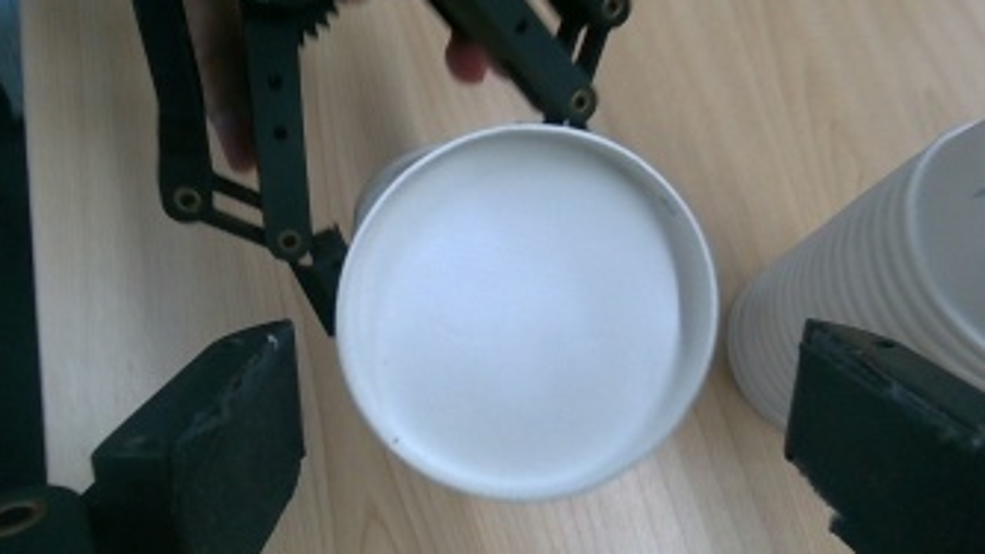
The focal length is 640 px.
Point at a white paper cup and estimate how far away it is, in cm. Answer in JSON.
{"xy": [529, 296], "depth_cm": 10.6}
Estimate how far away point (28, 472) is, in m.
0.26
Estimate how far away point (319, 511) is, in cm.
21.4
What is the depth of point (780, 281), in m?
0.22
